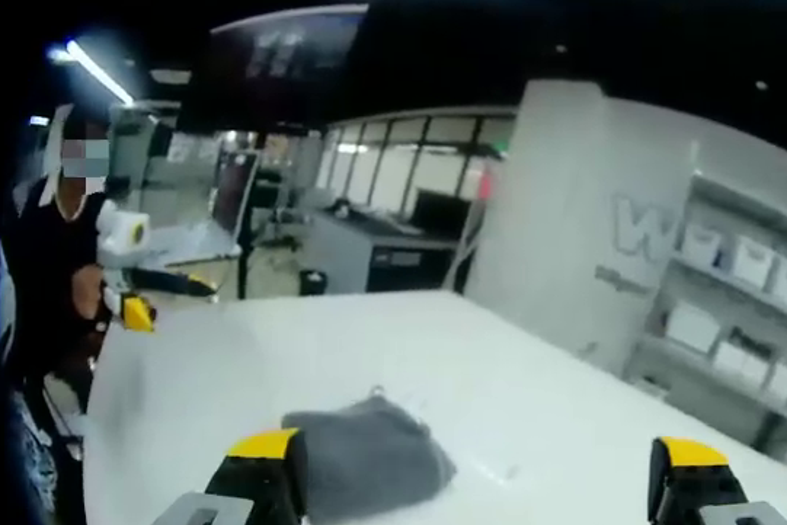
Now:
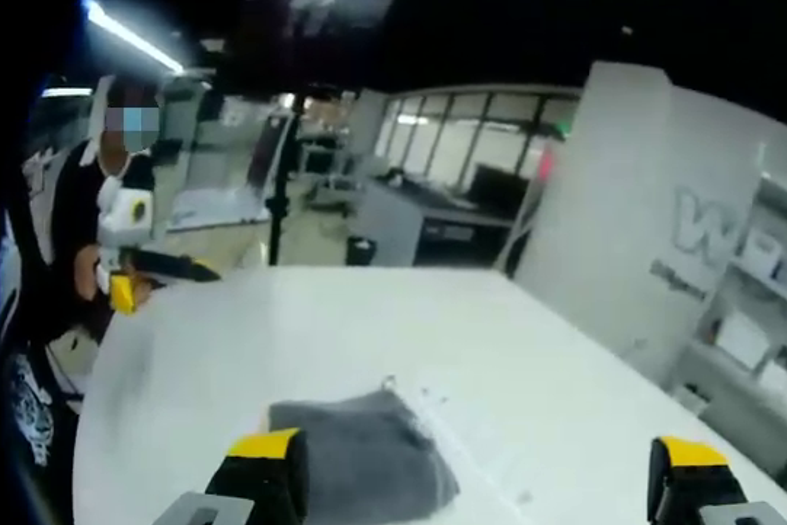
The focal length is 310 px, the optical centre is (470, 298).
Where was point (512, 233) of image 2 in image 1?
[457, 254]
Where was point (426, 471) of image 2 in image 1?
[427, 455]
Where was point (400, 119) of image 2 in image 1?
[341, 149]
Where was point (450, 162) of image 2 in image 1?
[391, 189]
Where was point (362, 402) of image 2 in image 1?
[359, 407]
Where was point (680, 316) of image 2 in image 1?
[628, 314]
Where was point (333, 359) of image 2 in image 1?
[321, 377]
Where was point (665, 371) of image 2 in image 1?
[621, 368]
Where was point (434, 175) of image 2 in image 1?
[377, 203]
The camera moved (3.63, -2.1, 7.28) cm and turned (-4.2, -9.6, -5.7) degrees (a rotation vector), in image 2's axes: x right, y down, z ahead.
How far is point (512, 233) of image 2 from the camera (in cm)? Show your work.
Match in image 1: (457, 254)
Lens distortion: small
With the camera's turn undone = (457, 254) rotated by (4.2, 9.6, 5.7) degrees = (515, 232)
Shift in x = 515 - 512 = 3 px, too small to triangulate
Depth ~ 278.8 cm
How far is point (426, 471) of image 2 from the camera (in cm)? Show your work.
Match in image 1: (427, 455)
Lens distortion: too large to triangulate
Depth ~ 28.4 cm
